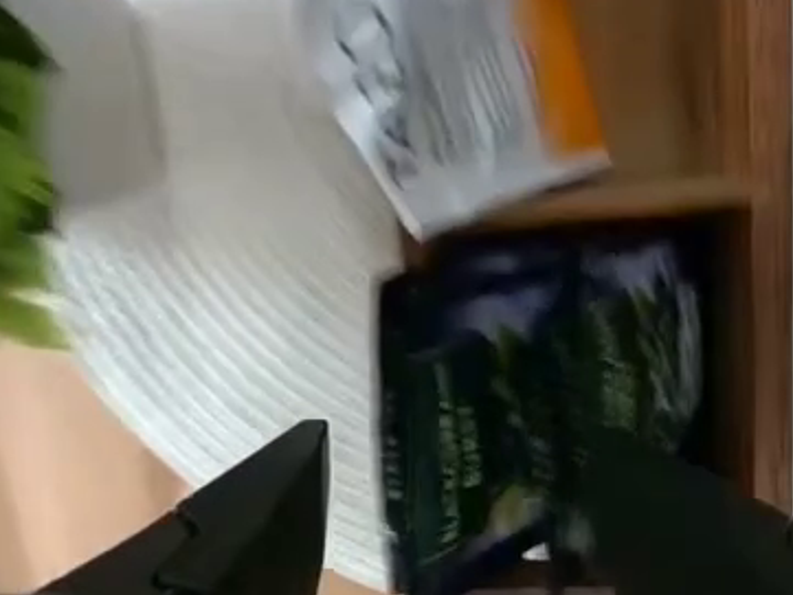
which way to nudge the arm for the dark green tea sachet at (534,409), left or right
right
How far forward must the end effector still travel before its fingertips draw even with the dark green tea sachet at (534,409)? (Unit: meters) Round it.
0.03
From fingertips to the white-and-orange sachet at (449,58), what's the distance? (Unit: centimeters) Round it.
8
